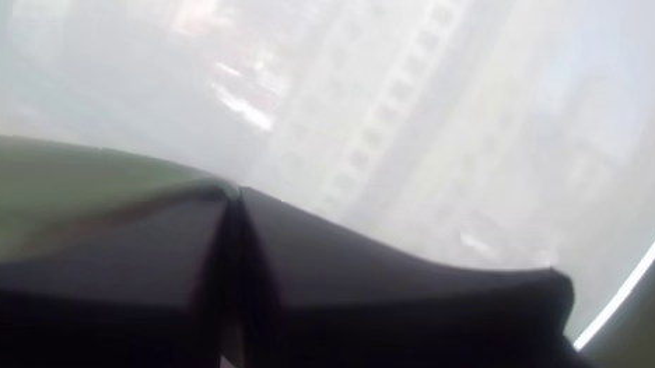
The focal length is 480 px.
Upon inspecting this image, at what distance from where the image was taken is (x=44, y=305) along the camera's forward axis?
0.117ft

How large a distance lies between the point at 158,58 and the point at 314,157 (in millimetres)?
272

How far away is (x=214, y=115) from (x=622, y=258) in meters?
0.709

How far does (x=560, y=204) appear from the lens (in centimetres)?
67.9

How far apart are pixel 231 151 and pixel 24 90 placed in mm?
390

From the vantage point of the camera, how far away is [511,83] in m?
0.625

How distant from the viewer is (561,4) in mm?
580

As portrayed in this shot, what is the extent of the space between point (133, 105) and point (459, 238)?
0.538 m

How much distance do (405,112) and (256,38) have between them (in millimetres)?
230

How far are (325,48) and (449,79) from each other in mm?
177

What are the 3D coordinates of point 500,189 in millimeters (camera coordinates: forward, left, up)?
(680, -255, -18)

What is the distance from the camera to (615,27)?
580 millimetres

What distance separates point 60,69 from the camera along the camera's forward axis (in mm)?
680

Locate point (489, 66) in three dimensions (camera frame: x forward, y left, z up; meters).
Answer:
(0.620, -0.225, 0.149)

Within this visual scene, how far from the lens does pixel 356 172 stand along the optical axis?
2.271 ft

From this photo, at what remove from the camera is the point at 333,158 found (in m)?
0.689

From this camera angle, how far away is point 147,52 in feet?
2.156

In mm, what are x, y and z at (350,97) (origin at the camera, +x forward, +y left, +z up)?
(654, -32, 118)
